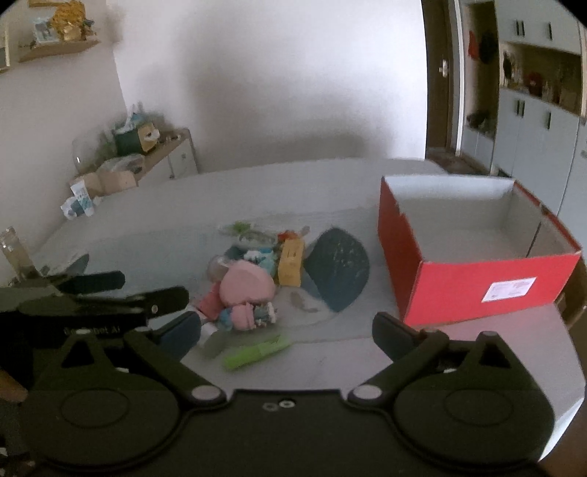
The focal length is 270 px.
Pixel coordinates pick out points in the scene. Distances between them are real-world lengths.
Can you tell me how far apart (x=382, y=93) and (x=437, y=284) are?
3.803 ft

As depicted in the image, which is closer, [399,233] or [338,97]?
[399,233]

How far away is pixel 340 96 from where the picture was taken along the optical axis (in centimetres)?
109.4

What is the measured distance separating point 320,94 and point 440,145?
2196 millimetres

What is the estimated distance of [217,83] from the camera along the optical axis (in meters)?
1.051

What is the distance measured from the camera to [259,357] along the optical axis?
0.272 metres

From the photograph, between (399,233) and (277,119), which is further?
(277,119)

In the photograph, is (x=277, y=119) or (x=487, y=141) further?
(x=487, y=141)

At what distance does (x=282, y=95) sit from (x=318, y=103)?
17.0 centimetres

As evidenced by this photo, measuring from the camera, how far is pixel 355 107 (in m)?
1.121

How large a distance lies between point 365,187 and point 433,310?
0.382 m

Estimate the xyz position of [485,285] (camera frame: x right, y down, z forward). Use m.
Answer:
(0.198, 0.032, 0.239)

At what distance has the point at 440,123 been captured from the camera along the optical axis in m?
2.468

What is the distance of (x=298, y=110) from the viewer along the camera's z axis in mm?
1150

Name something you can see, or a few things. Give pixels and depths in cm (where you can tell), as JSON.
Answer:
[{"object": "green stick", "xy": [256, 352], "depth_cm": 27.1}, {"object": "open red box", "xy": [469, 279], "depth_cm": 23.5}, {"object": "yellow block", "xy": [290, 262], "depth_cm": 35.6}, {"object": "low cabinet", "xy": [165, 157]}, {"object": "dark blue round mat", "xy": [337, 272], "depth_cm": 36.8}]

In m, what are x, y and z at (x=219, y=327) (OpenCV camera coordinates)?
(-0.094, 0.086, 0.310)

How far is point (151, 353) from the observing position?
2.76 inches

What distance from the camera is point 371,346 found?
10.78 inches
